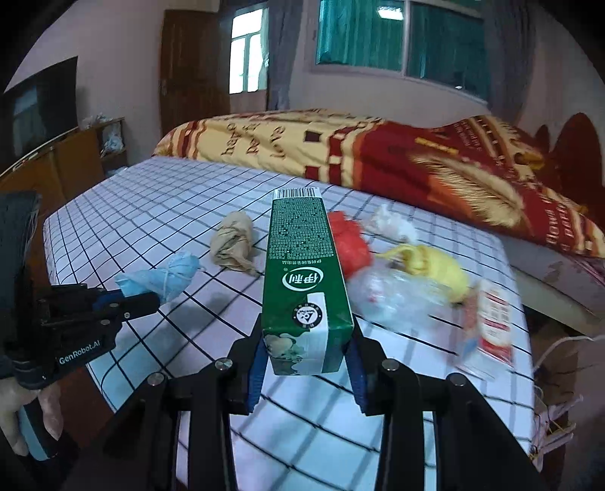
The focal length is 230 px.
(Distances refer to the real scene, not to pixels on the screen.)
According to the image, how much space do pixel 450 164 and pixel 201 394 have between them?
0.596 metres

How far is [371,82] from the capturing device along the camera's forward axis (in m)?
1.448

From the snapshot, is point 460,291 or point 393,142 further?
point 393,142

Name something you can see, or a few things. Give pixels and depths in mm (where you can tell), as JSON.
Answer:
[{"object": "wooden cabinet", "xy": [56, 162]}, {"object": "yellow wad", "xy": [434, 266], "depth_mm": 219}, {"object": "clear plastic bag", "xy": [393, 294]}, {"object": "white tissue", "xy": [391, 224], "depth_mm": 320}]

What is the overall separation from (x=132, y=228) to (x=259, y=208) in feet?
0.816

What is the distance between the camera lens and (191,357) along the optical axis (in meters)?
0.179

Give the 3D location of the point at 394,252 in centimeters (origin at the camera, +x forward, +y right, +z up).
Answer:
(22.4, 9.1, 0.8)

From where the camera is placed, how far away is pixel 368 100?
1.538 meters

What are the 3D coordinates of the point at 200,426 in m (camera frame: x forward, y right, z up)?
(0.048, -0.029, -0.047)

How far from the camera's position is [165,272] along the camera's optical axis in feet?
0.556

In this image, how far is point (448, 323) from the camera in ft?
0.703

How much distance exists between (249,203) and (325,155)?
22.7 centimetres

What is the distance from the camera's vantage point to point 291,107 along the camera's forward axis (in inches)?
72.46

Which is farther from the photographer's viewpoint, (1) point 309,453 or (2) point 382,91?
(2) point 382,91

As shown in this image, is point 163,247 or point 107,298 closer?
point 107,298

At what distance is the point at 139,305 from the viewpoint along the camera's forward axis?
0.147m

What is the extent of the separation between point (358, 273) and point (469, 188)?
397 millimetres

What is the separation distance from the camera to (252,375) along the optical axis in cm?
7.6
